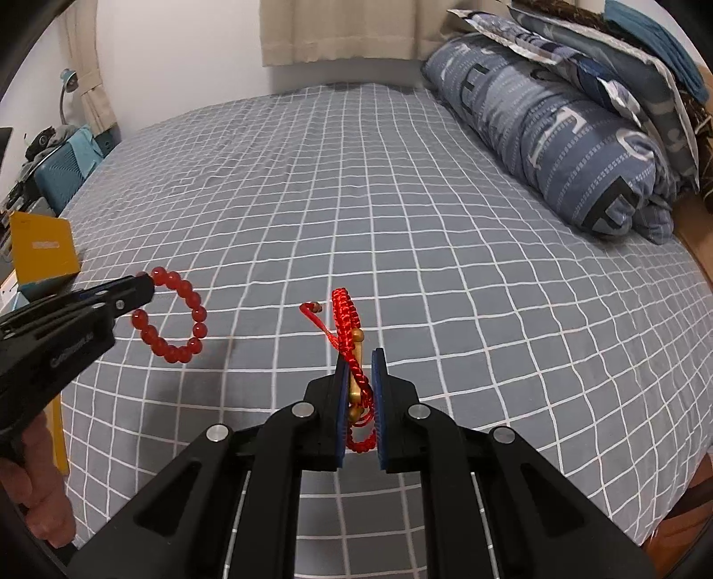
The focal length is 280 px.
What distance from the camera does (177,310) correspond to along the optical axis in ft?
0.897

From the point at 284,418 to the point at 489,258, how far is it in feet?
1.032

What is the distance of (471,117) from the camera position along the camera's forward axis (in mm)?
589

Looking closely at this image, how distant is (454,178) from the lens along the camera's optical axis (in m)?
0.481

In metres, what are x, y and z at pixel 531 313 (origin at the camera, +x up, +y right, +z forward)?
(-0.026, 0.184, 0.260)

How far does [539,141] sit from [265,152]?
1.963 ft

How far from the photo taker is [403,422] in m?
0.071

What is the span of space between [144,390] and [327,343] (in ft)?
0.689

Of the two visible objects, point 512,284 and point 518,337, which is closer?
point 518,337

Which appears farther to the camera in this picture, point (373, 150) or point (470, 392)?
point (373, 150)

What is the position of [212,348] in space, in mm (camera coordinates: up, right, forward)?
(-59, -154, 244)

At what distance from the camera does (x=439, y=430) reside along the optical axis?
0.064m

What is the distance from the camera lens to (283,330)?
10.26 inches

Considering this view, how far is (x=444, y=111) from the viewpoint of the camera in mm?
729

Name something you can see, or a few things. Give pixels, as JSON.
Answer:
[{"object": "red braided cord bracelet", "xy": [350, 332]}]

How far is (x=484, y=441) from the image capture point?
0.064m

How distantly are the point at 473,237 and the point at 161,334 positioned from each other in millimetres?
412

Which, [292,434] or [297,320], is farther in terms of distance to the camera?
[297,320]
